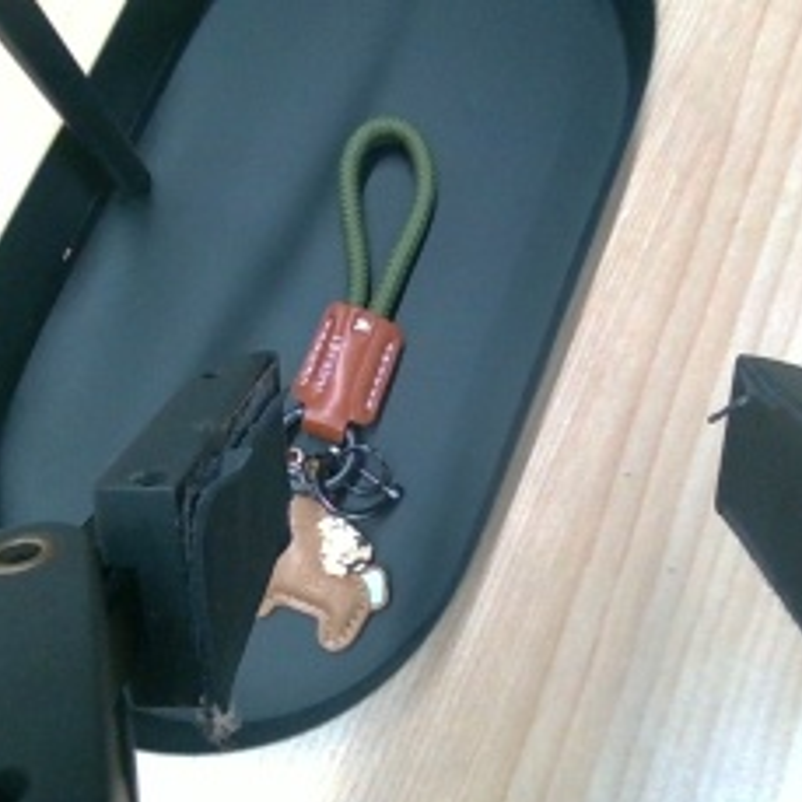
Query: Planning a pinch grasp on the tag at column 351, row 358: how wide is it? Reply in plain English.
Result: That'd be about 1.0 inches.
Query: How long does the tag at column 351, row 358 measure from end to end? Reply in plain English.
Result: around 1.6 inches
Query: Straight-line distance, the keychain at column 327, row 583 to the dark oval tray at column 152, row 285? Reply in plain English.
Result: They're about 4.3 inches apart.
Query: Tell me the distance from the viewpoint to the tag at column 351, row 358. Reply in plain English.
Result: The camera is 9.0 inches from the tag at column 351, row 358.
